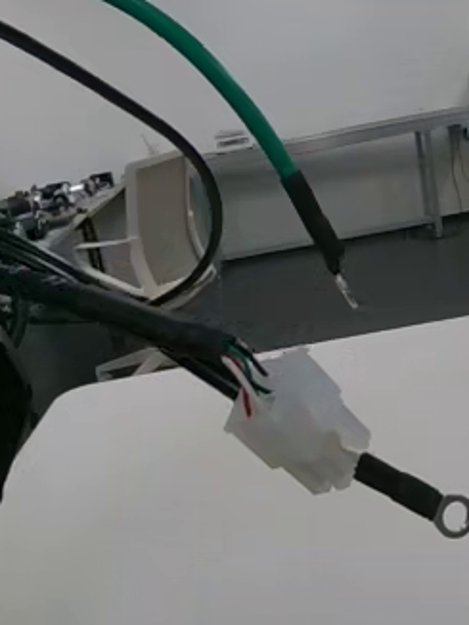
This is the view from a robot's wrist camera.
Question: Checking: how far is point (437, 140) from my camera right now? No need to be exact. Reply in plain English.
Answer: The distance between the lens and point (437, 140) is 5.2 m.

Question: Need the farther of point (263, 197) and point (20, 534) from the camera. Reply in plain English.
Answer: Depth comparison of point (263, 197) and point (20, 534): the farther is point (263, 197).

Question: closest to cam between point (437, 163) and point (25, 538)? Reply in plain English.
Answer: The nearer to the camera, of point (437, 163) and point (25, 538), is point (25, 538).

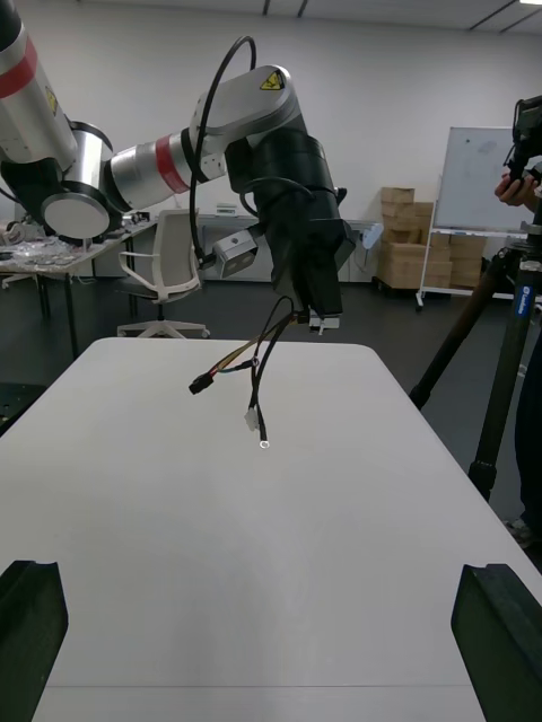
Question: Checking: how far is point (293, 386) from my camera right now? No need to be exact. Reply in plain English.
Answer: The distance between the lens and point (293, 386) is 0.9 m.

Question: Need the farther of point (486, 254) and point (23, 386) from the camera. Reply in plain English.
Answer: Depth comparison of point (486, 254) and point (23, 386): the farther is point (486, 254).

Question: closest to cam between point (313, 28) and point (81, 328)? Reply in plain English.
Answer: The nearer to the camera, of point (313, 28) and point (81, 328), is point (81, 328).

